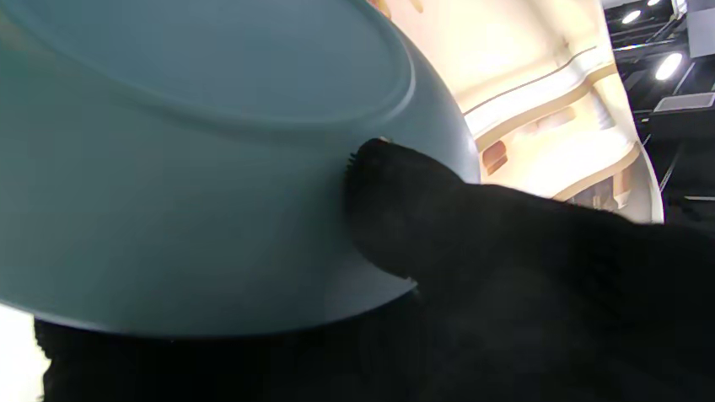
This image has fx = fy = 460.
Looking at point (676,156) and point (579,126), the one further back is point (676,156).
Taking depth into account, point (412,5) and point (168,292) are 675 mm apart.
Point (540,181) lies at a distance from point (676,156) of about 2900 mm.
